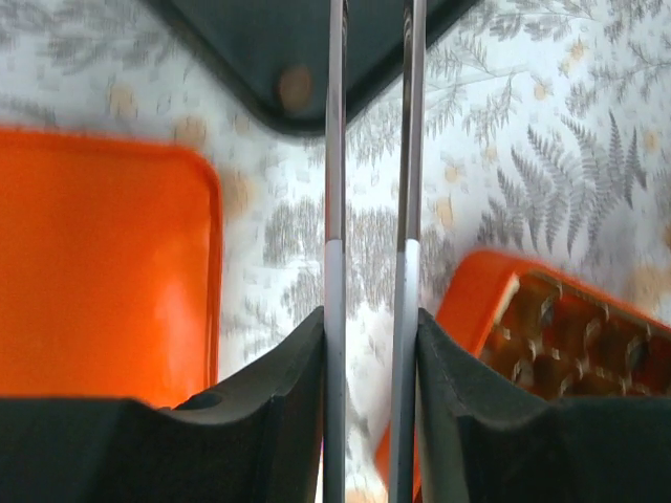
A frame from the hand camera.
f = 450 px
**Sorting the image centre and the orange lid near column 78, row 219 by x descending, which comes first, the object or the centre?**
the centre

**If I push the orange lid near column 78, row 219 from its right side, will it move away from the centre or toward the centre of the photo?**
away from the centre

